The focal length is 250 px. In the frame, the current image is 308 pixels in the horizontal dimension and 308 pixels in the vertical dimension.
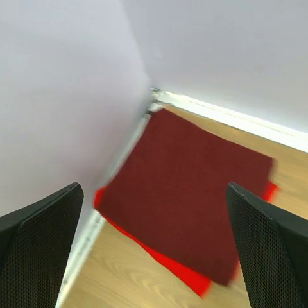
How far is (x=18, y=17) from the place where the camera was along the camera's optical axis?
0.825ft

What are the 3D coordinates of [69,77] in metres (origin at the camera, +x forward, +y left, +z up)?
(0.339, 0.112, 0.102)

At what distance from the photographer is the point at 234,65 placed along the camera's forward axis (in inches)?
14.68

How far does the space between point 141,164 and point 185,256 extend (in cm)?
17.5

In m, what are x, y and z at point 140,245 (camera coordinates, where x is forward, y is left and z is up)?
(0.434, 0.024, -0.158)

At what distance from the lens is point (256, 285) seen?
0.330 feet

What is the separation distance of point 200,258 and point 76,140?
269mm

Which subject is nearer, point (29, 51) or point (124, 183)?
point (29, 51)

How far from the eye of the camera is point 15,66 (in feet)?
0.876

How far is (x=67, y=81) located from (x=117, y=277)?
0.324 metres

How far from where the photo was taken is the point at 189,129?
0.485 meters

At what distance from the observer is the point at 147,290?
0.410 metres

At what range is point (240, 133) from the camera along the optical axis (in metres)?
0.473

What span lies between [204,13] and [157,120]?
0.726 feet

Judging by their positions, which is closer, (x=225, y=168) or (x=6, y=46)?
(x=6, y=46)

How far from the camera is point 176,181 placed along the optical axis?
44.0 centimetres

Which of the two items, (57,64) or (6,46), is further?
(57,64)
